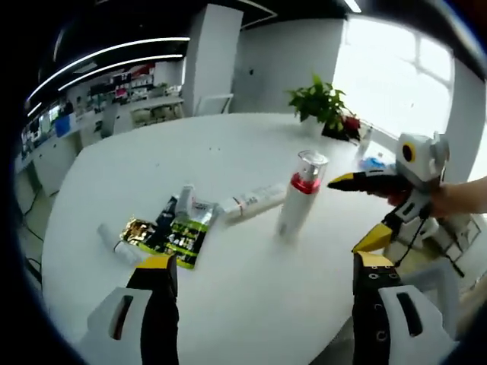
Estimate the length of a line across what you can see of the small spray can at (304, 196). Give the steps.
Actual size: about 4.2 cm
Edges: (287, 191), (314, 199)
Size in pixels = sqrt((314 - 287)^2 + (199 - 191)^2) = 28 px
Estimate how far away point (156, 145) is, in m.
0.545
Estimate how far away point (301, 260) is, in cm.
25.8
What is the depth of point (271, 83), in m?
2.330
